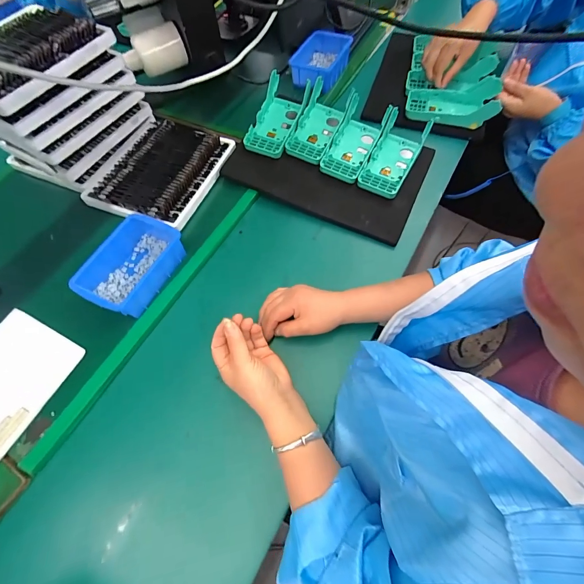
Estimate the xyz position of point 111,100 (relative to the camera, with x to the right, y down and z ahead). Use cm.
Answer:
(-32.6, -34.6, 56.2)

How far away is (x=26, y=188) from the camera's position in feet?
1.96

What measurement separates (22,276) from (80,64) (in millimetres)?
352

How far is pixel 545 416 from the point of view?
0.17 metres

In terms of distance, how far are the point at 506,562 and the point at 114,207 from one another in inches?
24.84

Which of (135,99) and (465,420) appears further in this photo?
(135,99)

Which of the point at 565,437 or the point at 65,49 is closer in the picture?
the point at 565,437

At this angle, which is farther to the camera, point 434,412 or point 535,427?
point 434,412

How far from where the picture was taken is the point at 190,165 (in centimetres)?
55.7

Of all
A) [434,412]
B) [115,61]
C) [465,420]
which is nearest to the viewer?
[465,420]

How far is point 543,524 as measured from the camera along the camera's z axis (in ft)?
0.46

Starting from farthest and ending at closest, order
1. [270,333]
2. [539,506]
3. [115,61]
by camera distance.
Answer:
[115,61] > [270,333] > [539,506]

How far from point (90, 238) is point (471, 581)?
24.83 inches

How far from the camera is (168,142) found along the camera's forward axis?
59.2 centimetres

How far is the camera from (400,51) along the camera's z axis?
2.517 ft

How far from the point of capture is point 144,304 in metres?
0.46

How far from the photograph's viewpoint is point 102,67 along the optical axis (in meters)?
0.52

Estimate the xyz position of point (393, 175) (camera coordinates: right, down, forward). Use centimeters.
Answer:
(18.7, -21.4, 57.0)

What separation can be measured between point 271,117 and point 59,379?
0.57m

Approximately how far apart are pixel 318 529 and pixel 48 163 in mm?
670

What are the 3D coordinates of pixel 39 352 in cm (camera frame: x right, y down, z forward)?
(-35.8, 8.5, 44.1)

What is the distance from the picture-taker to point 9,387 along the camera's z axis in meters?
0.42

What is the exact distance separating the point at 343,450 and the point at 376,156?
50.5 centimetres
